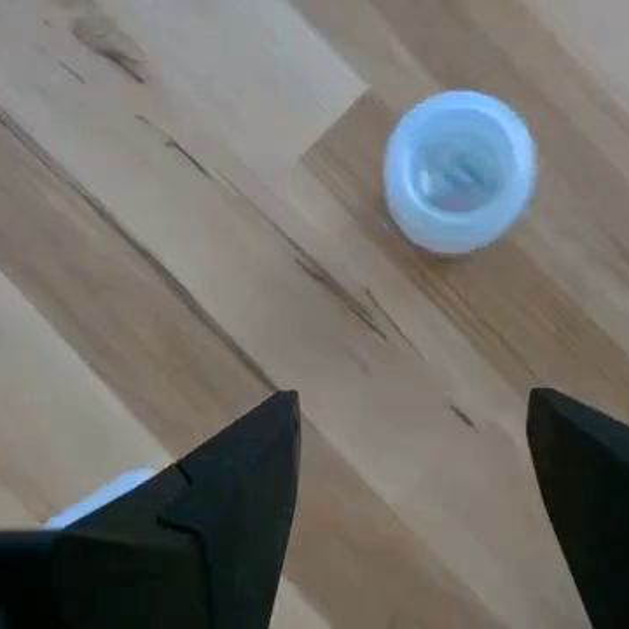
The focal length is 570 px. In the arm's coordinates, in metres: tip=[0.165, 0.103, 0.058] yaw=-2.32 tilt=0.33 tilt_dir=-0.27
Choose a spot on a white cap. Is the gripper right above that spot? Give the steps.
White cap: pixel (460, 151)
Spot straight below the gripper: (439, 358)
Gap right in the image ≈ 0.005 m
Gap up in the image ≈ 0.065 m
Image right, in the arm's axes = (cos(yaw), sin(yaw)) = (cos(-2.32), sin(-2.32)) = (-0.681, -0.732)
Image up, in the arm's axes = (-sin(yaw), cos(yaw)) = (0.732, -0.681)
Move = gap right × image right + gap up × image up = 0.005 × (-0.681, -0.732) + 0.065 × (0.732, -0.681) = (0.044, -0.048) m
Goal = tip + move = (0.165, 0.103) + (0.044, -0.048) = (0.209, 0.055) m
Distance to move = √(0.044² + (-0.048)²) = 0.065 m
Lined up (within 0.02 m)? 0.065 ≥ 0.02, so no
